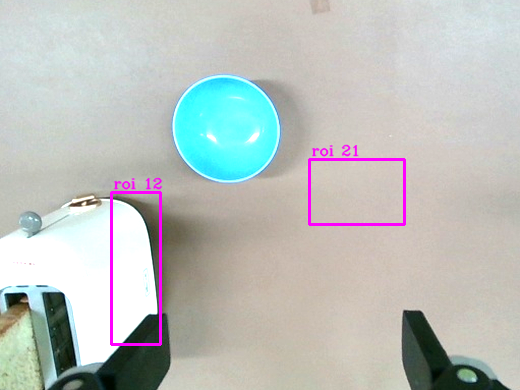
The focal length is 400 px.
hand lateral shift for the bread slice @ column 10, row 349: left: 314 mm
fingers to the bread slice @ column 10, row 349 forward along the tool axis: 244 mm
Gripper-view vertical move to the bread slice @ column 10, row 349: down
